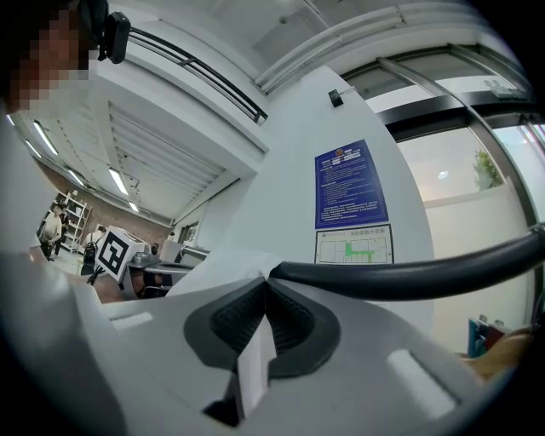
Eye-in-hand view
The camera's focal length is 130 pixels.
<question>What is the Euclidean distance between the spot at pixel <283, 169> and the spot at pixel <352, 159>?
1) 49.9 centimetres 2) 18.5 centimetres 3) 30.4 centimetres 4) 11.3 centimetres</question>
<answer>1</answer>
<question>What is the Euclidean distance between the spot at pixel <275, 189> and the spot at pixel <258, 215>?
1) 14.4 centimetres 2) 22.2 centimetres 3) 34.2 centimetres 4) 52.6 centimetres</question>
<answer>2</answer>
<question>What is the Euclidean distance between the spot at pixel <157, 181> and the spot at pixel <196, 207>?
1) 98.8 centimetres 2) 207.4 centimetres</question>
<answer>1</answer>
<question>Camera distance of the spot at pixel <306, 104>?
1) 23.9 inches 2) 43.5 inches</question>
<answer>2</answer>
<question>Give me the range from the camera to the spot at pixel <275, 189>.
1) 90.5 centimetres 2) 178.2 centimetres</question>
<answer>1</answer>
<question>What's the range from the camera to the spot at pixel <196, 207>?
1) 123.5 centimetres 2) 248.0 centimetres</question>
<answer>2</answer>
